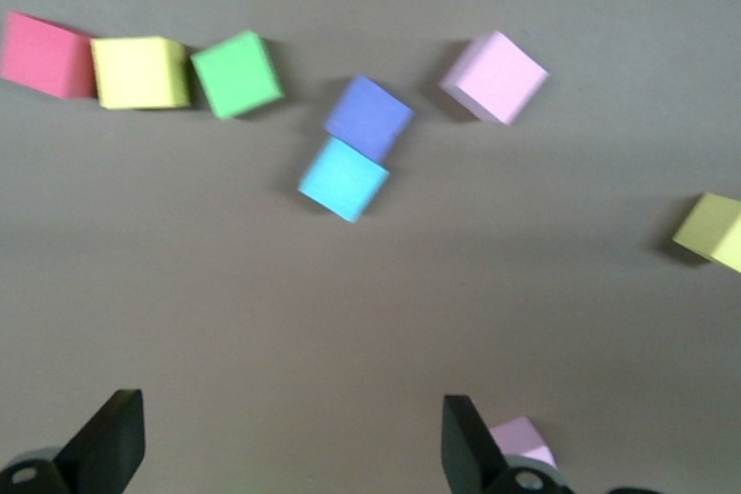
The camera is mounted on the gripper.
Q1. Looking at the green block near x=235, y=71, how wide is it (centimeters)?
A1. 6.5 centimetres

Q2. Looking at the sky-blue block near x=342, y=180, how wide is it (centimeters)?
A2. 6.5 centimetres

